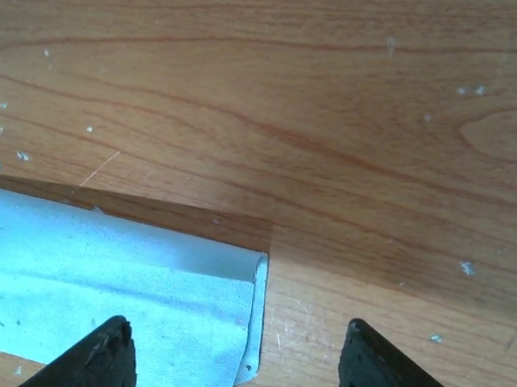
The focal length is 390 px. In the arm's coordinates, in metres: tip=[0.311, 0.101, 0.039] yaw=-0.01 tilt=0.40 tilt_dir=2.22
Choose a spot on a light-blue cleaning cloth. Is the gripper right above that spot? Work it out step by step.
Light-blue cleaning cloth: at (29, 272)
Spot straight below the gripper: (261, 287)
Gap right in the picture ≈ -0.090 m
Gap up in the picture ≈ -0.003 m
Picture right, in the arm's axes = (cos(yaw), sin(yaw)) = (cos(-0.01), sin(-0.01)) = (1.000, -0.010)
Picture up, in the arm's axes = (-sin(yaw), cos(yaw)) = (0.010, 1.000)
Move = gap right × picture right + gap up × picture up = -0.090 × (1.000, -0.010) + (-0.003) × (0.010, 1.000) = (-0.090, -0.002) m
Target = tip + move = (0.311, 0.101) + (-0.090, -0.002) = (0.221, 0.099) m
Length of the move = √((-0.090)² + (-0.002)²) = 0.090 m
Lined up (within 0.02 m)? 0.090 ≥ 0.02, so no
